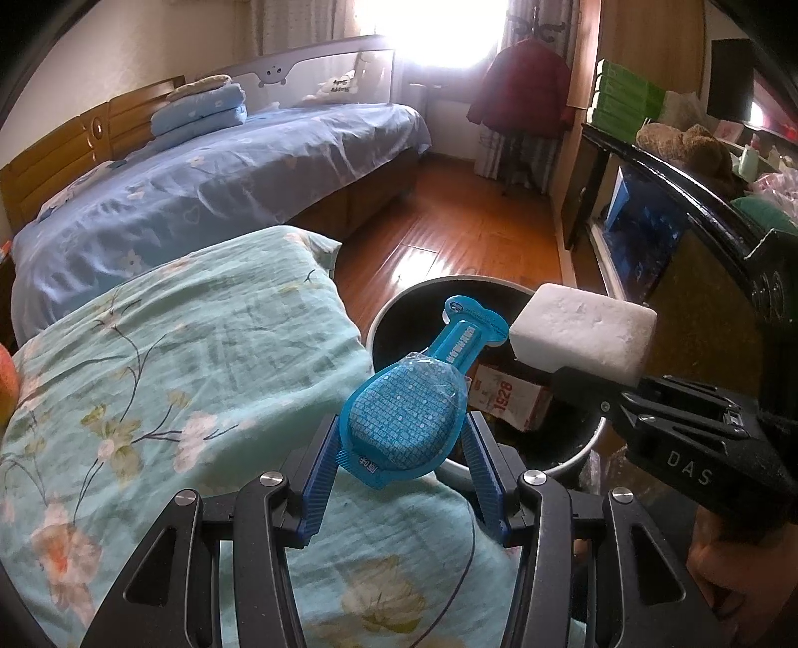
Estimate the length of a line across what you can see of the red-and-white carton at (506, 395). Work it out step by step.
True size ≈ 4.4 cm
Endpoints: (499, 418), (514, 376)
Apparent size = √((514 − 499)² + (418 − 376)²) = 45 px
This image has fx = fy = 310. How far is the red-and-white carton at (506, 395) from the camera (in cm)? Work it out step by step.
Depth = focal length × true size / apparent size = 310 × 4.4 / 45 = 30.3 cm
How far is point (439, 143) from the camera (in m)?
2.05
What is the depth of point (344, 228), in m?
1.03
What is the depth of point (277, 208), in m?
0.63
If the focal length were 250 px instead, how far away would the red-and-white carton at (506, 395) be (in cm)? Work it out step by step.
Depth = focal length × true size / apparent size = 250 × 4.4 / 45 = 24.4 cm
